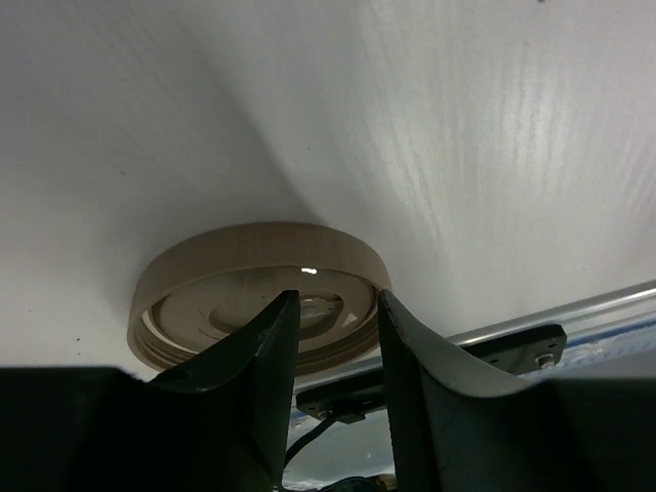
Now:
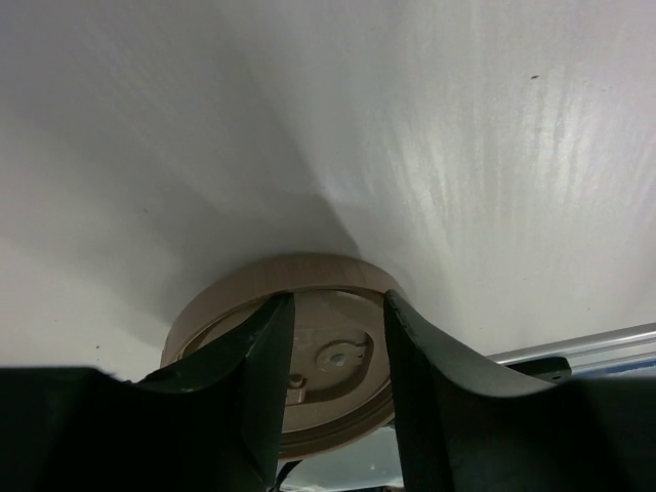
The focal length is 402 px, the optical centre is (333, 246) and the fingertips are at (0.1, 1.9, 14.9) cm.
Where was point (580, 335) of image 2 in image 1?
[577, 299]
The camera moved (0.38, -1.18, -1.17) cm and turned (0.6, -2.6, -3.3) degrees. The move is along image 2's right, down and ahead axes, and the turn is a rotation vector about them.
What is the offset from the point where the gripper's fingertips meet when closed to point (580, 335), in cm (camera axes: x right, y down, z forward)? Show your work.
Match in image 1: (577, 299)
Lens distortion: small
Corrected for the turn = (577, 299) rotated by (-0.6, 2.6, 3.3) degrees = (599, 320)
Parallax in x = 599 - 580 = 19 px
Pixels from centre = 599 - 333 = 266 px
Depth = (focal length · move right - pixels from centre · move ahead) / parallax = (402 · 0.38 - 266 · (-1.17)) / 19 = (152.76 - (-311.22)) / 19 = 463.98 / 19 = 24.4 cm
Right of the camera ≈ 15.2 cm
Down from the camera ≈ 5.5 cm
From the fingertips = (right, down, depth) - fingertips = (15.2, 5.5, 24.4) - (0.1, 1.9, 14.9) = (15.1, 3.6, 9.5) cm
If I closed now, would that point be between the fingertips? no
